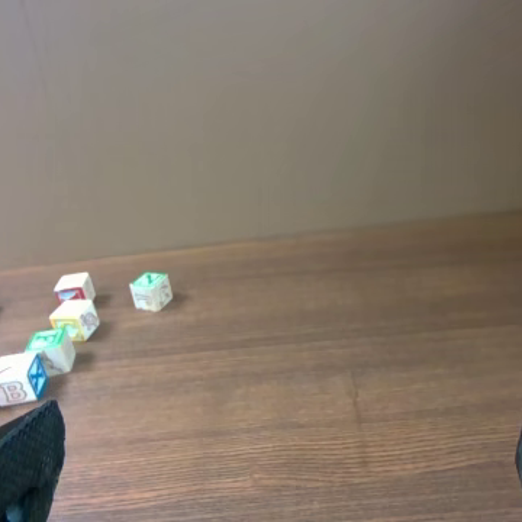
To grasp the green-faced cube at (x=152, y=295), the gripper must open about 4.0 cm.
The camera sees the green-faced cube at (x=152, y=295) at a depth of 48.3 cm.
